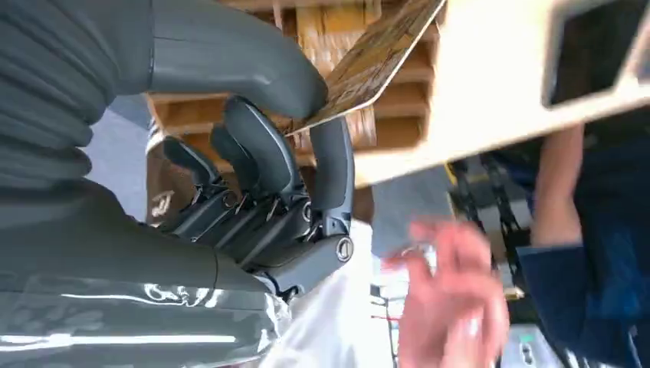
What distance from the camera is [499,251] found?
2.203 m

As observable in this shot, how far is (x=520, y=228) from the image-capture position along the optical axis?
6.947ft

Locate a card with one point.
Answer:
(376,57)
